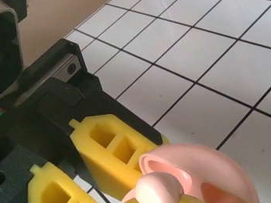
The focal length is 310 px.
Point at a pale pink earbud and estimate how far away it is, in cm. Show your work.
Location: (158, 193)
Endpoints: (136, 183), (178, 201)
Span in the image = √((178 − 136)² + (201 − 183)²) = 46 px
Physical span ≈ 1.2 cm
Distance = focal length × physical span / span in the image = 310 × 1.2 / 46 = 8.1 cm
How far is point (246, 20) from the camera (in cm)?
49.4
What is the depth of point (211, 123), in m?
0.388
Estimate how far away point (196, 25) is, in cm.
54.2
